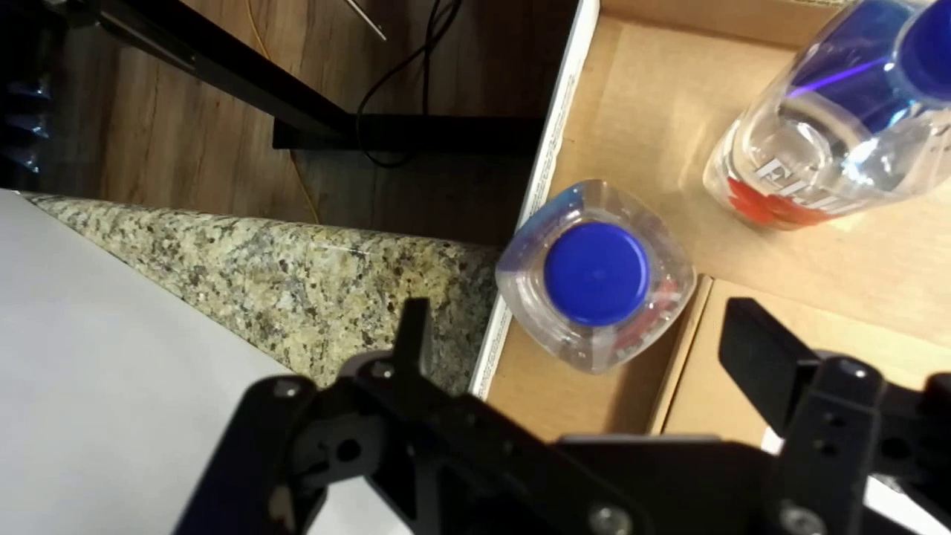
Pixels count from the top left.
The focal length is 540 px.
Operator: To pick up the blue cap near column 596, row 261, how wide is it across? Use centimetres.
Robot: 2.9 centimetres
